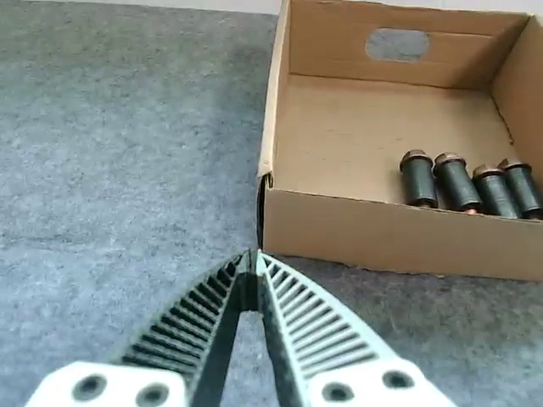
what is distance of the point at <385, 53> to the camera
A rough figure will do. Write numbers in words.

three hundred forty millimetres

what is distance of the point at <176, 125> to the camera
A rough figure will do. Write numbers in words.

two hundred sixty-eight millimetres

what is distance of the point at <523, 126> to the camera
A rough figure will do. Write numbers in words.

two hundred fifty-four millimetres

what is distance of the point at <94, 80> to the camera
A rough figure will do. Write numbers in words.

two hundred eighty-eight millimetres

what is distance of the point at <471, 118> to the camera
A rough figure will do. Write numbers in words.

two hundred eighty-three millimetres

what is distance of the point at <118, 316> to the camera
A rough figure will do. Write numbers in words.

one hundred eighty-four millimetres

Camera distance of the point at <74, 35>? A rough figure will do. Write numbers in words.

three hundred seventeen millimetres

